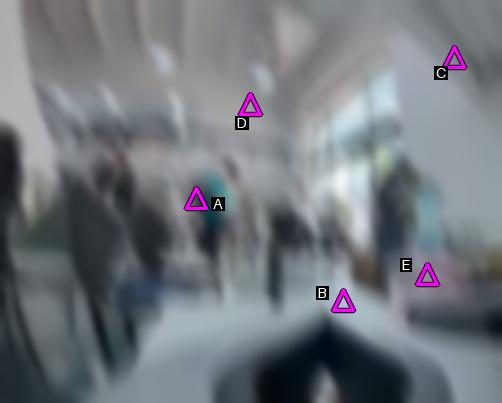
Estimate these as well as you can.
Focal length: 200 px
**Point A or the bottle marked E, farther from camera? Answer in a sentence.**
Seen from the camera, of point A and the bottle marked E the further one is point A.

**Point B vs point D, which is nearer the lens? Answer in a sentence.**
Of point B and point D, nearest the camera position is point B.

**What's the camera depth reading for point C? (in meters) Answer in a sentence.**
Along the camera's viewing axis, point C is 0.97 meters out.

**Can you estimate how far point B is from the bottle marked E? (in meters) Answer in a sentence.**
The distance of the bottle marked E from point B is about 0.48 meters.

